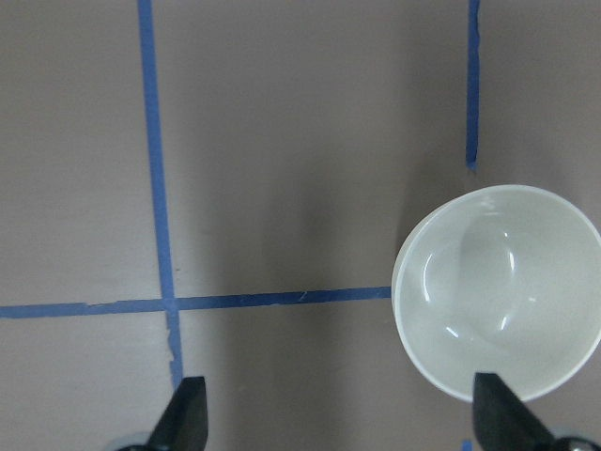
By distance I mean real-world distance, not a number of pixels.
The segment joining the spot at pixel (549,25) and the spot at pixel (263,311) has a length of 32 centimetres.
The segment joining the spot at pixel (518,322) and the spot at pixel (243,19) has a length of 31 centimetres.
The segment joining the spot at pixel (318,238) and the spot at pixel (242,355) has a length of 11 centimetres.
